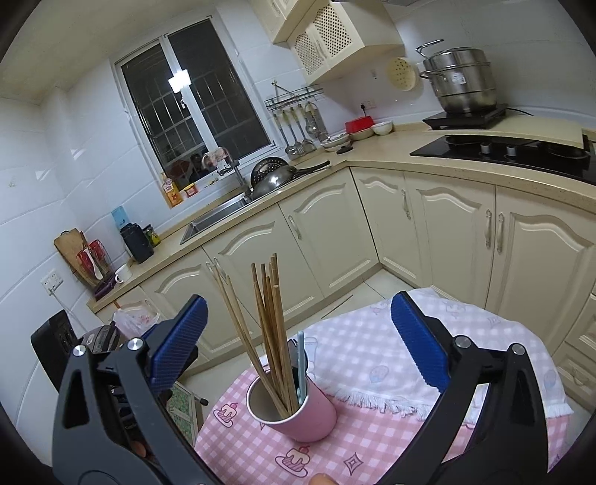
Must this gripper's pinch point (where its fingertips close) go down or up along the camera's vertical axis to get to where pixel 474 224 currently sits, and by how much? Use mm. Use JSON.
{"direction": "up", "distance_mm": 55}

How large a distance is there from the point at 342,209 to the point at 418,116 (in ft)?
2.566

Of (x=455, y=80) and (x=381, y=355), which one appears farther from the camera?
(x=455, y=80)

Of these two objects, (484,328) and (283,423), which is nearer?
(283,423)

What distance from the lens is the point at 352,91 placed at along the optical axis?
5.102 feet

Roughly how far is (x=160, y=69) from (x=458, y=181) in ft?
6.533

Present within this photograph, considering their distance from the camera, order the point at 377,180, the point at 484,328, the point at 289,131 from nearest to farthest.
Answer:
the point at 484,328
the point at 377,180
the point at 289,131

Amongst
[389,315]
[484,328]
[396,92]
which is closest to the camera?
[484,328]

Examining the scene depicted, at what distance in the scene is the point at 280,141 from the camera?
63.84 inches

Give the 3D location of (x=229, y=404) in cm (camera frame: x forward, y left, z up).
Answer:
(31.3, 12.8, -31.5)

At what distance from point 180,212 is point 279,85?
1.177 metres

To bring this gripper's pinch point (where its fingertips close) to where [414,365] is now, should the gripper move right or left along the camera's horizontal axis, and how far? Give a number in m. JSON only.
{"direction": "right", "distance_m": 0.165}

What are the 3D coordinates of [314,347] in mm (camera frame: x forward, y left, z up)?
(375, -25, -211)

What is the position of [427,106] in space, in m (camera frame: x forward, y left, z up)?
(1.060, -0.748, 0.724)

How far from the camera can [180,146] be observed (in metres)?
1.445

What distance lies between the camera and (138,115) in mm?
1246

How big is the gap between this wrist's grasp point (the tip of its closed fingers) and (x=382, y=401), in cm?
24.7

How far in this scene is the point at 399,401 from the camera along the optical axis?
0.729ft

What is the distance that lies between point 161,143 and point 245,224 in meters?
1.009

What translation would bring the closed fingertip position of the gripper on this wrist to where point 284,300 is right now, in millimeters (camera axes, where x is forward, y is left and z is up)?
(1162, 92, -371)

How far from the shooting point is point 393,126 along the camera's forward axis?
4.616 ft

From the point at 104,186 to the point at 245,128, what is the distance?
3.777ft

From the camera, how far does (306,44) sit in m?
1.203

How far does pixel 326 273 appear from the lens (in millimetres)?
1339

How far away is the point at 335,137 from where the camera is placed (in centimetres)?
153.3

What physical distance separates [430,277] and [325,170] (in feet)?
2.475

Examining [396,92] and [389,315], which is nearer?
[389,315]
